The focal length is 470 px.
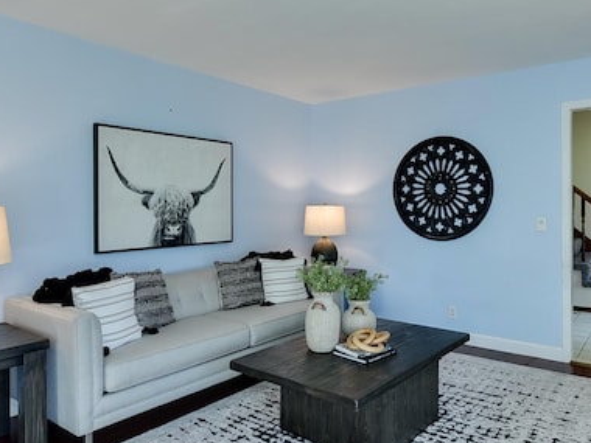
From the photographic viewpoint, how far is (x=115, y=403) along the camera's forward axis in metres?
2.79

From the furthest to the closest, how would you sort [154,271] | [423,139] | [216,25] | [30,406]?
[423,139]
[154,271]
[216,25]
[30,406]

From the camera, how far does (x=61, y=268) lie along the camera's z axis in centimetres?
343

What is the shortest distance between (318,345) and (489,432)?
1.08 m

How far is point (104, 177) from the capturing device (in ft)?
11.8

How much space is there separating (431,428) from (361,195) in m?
2.70

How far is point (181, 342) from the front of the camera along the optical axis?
122 inches

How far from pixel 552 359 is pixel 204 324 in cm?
281

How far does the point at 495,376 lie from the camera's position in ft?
11.2

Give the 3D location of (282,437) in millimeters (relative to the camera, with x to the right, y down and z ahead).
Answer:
(-57, 1189, 2699)

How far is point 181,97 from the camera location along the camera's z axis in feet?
13.4

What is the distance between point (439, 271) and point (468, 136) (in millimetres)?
1308

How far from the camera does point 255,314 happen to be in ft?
12.2

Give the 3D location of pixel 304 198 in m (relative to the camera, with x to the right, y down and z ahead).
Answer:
(0.12, -0.27, 5.35)

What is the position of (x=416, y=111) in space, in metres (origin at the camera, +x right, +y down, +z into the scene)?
(1.20, -1.09, 4.48)

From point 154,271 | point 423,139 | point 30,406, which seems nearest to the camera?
point 30,406

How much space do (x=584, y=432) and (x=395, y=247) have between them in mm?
2439

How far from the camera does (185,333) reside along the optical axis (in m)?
3.25

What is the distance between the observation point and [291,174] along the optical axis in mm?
5174

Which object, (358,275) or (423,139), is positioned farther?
(423,139)

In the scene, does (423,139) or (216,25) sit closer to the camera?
(216,25)

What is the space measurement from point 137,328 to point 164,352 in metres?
0.30

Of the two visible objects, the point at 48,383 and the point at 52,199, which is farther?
the point at 52,199
